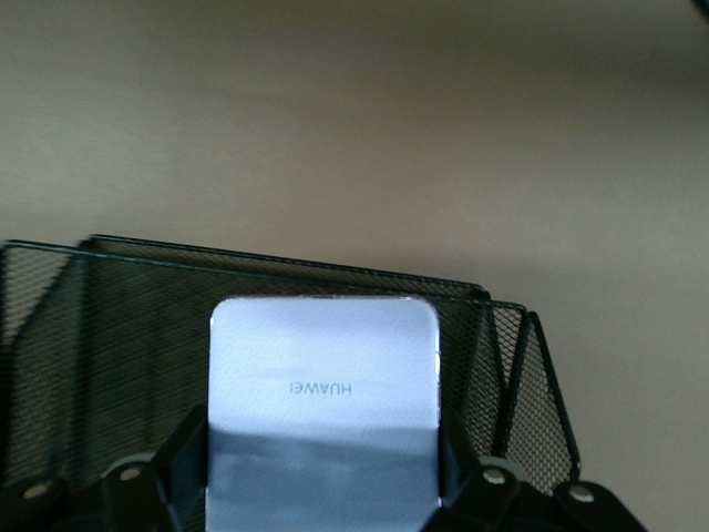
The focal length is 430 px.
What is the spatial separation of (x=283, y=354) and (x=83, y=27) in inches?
9.05

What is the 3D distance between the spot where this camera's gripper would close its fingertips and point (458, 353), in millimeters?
135

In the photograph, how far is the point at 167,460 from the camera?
0.12 meters

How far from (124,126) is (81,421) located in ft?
0.58

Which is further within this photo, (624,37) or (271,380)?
(624,37)

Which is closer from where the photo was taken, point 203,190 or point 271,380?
point 271,380

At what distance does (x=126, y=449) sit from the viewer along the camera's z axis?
26.4 centimetres

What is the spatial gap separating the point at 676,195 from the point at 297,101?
25.5cm

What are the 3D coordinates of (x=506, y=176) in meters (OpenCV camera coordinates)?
(0.095, -0.058, 0.271)

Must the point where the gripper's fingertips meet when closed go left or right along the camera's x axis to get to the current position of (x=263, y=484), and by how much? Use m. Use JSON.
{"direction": "left", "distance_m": 0.019}

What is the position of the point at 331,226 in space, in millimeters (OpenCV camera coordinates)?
(-16, -25, 263)

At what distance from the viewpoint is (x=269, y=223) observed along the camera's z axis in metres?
0.26

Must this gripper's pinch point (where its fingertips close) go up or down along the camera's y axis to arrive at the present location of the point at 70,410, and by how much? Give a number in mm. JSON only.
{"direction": "down", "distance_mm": 25}

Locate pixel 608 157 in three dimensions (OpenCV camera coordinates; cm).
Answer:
(16.3, -7.1, 27.6)

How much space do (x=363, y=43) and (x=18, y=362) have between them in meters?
0.25

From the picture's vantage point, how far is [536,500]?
10.6cm

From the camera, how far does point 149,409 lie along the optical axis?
0.859 feet

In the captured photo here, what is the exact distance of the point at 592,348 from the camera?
0.29 metres

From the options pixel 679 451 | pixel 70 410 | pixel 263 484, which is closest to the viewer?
pixel 263 484

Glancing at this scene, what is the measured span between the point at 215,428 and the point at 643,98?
313 millimetres

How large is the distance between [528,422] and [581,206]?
0.15 m

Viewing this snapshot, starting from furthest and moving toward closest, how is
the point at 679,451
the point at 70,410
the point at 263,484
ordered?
the point at 679,451, the point at 70,410, the point at 263,484

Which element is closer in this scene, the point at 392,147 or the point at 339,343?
the point at 339,343

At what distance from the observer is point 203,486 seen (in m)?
0.14

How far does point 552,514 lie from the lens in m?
0.10

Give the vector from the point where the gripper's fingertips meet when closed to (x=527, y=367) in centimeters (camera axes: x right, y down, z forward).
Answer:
(9.2, -1.2, 4.0)

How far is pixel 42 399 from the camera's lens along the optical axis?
0.752ft
